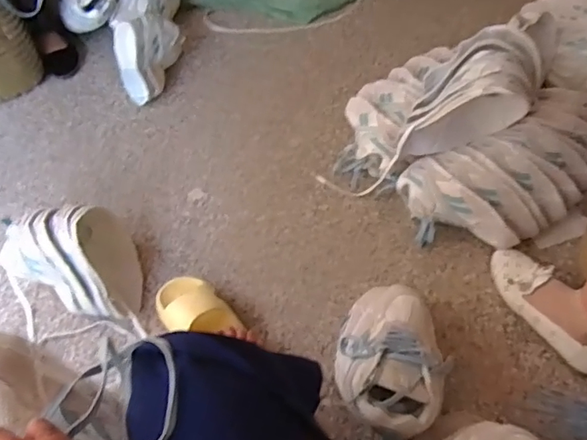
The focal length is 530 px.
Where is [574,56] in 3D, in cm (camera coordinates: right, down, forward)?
(57.5, -33.7, 110.8)

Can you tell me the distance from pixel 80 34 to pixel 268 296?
80.8cm

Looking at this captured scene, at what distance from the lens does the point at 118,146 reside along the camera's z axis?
1160mm

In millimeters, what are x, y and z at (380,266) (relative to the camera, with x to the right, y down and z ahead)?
(161, 86, 996)

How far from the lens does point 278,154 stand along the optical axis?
3.719ft

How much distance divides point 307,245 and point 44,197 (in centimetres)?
55.5

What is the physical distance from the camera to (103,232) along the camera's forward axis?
1014 millimetres

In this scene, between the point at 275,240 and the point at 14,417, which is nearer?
the point at 14,417

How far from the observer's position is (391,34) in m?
1.354

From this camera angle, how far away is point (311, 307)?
0.949 m

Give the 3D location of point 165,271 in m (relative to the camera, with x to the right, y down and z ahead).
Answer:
(-0.244, 0.097, 0.987)

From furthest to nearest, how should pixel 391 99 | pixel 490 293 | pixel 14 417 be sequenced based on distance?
1. pixel 391 99
2. pixel 490 293
3. pixel 14 417

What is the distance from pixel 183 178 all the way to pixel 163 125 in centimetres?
16.3

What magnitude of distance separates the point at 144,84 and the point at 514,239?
0.844 meters

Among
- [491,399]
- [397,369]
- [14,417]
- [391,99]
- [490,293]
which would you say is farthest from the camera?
[391,99]

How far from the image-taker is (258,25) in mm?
1380

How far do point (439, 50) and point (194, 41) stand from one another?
0.609 m

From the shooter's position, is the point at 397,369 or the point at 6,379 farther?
the point at 397,369

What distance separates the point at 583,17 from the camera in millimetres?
1173

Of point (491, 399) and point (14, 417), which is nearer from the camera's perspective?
point (14, 417)

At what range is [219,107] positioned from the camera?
122.7 centimetres

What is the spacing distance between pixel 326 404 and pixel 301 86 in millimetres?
745

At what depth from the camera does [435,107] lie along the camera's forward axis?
0.914 metres
